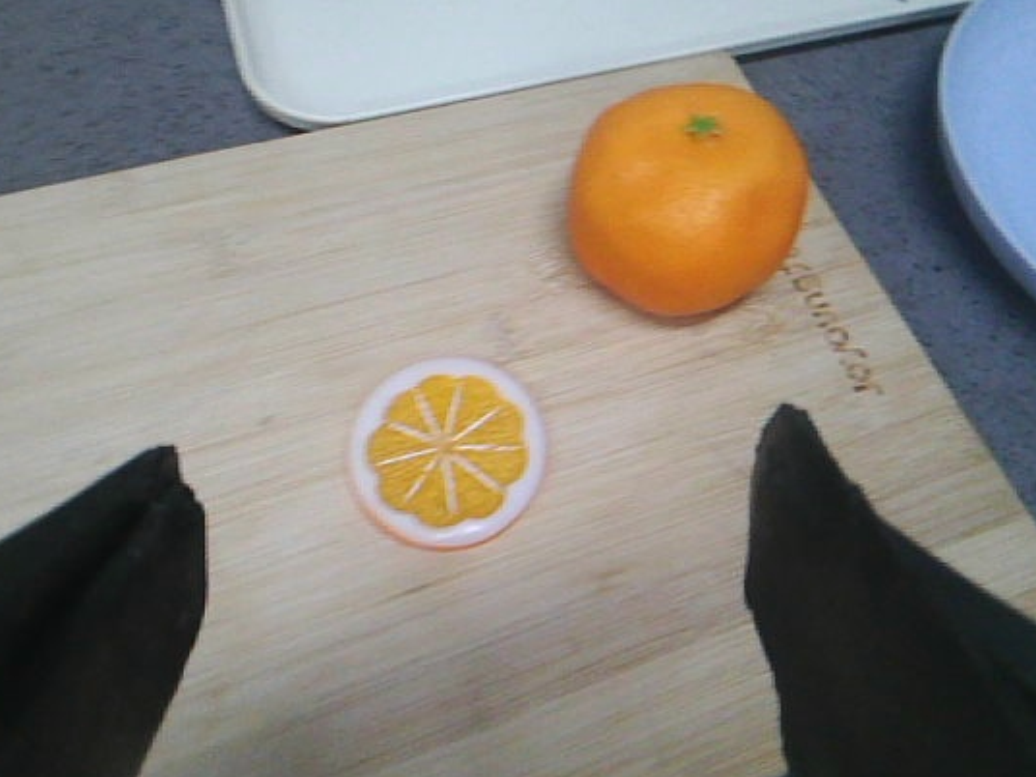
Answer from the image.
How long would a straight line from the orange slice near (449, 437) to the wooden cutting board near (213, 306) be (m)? 0.086 m
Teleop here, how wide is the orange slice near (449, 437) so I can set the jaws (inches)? 2.2 in
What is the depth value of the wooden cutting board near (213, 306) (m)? 0.296 m
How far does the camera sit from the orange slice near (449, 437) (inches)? 10.9 in
